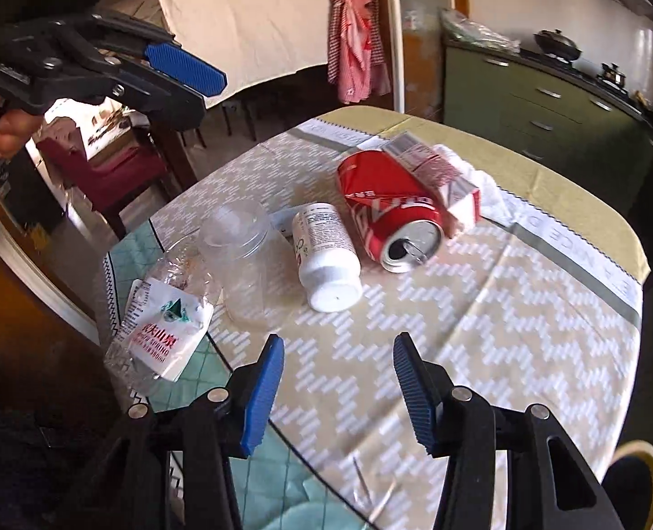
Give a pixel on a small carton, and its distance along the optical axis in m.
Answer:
[436, 177], 0.222 m

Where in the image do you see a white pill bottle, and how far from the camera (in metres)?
(326, 258), 0.195 metres

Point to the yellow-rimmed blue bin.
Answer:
(637, 486)

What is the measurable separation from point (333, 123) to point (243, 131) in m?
2.407

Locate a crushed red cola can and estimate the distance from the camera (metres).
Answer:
(389,214), 0.193 metres

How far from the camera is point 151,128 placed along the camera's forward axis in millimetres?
1143

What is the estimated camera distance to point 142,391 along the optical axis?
6.65 inches

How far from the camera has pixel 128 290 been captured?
0.270m

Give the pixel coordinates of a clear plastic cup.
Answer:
[238,243]

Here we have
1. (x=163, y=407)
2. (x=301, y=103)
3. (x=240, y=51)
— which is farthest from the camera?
(x=301, y=103)

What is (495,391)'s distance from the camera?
154 millimetres

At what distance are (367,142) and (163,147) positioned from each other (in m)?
1.383

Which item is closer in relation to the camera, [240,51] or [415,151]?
[415,151]

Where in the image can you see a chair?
(111, 170)

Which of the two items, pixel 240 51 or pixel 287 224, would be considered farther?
pixel 240 51

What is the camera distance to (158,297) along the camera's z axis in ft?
0.650

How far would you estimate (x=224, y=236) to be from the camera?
172mm

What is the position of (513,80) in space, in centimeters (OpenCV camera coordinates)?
(104.8, -107.1, 105.1)

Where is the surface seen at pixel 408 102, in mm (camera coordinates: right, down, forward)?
(417, -849, 1227)

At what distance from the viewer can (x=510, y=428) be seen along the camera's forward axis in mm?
60

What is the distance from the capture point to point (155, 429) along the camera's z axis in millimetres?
61

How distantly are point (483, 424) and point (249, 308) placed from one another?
0.656 ft

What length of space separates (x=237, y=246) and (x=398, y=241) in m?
0.114
